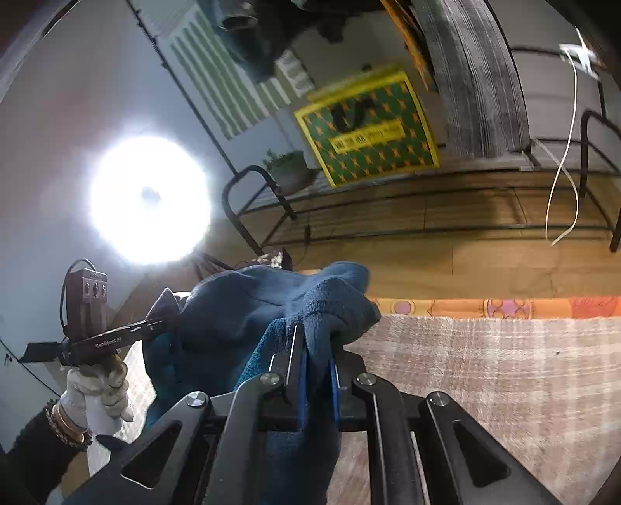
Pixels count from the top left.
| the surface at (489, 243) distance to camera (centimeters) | 55.6 |
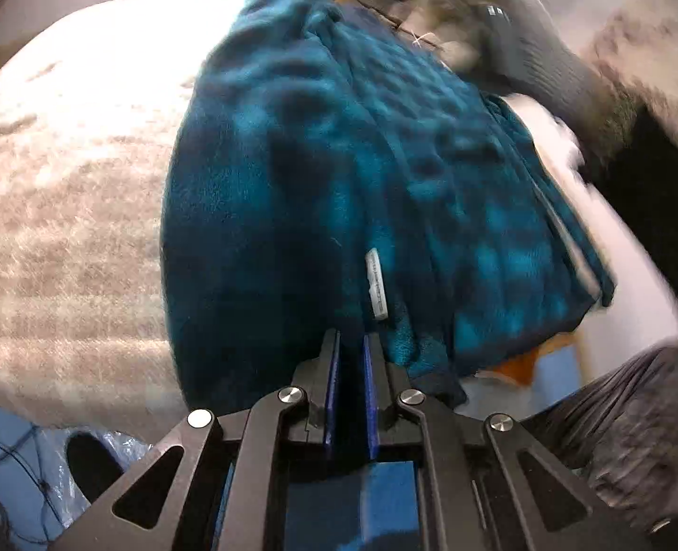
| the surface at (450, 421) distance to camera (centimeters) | 6.8 |
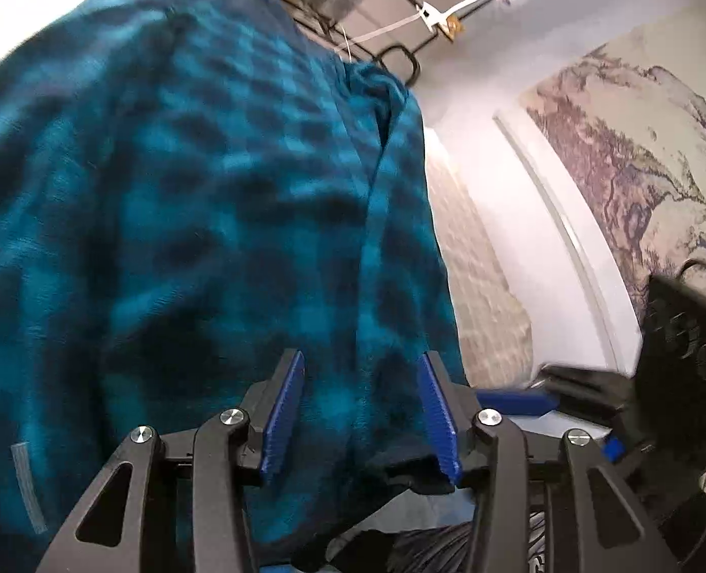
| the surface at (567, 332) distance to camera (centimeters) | 101.9 |
